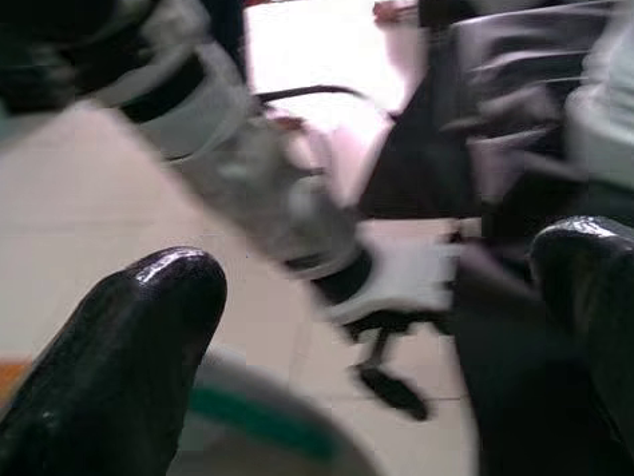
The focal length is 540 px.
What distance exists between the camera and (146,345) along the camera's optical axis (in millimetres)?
75

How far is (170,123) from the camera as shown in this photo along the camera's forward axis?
264 millimetres

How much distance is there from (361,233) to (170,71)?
0.16 metres

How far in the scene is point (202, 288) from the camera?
9.1cm

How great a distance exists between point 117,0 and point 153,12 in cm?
3.4

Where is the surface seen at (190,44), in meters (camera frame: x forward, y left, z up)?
(0.250, 0.059, 0.091)

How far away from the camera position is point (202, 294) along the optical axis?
9.1 centimetres

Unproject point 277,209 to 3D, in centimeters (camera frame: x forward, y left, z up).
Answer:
(30.9, 2.2, 1.7)

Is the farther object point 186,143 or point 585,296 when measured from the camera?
point 186,143

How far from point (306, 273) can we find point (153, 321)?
0.26m

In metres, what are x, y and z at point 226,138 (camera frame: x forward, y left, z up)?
(0.277, 0.046, 0.052)

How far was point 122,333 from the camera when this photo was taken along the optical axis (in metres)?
0.07

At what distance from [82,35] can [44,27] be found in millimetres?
13

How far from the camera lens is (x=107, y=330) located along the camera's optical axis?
0.234 ft

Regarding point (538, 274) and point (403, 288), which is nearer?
point (538, 274)

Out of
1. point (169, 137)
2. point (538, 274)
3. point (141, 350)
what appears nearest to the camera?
point (141, 350)

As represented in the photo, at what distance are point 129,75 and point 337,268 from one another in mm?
166

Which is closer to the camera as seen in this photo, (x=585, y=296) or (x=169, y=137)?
(x=585, y=296)

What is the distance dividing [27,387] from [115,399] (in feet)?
0.03

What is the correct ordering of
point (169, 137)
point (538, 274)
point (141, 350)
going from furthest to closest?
point (169, 137) → point (538, 274) → point (141, 350)

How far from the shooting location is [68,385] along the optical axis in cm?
6.4

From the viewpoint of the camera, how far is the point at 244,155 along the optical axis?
285 mm

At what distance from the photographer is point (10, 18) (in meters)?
0.19
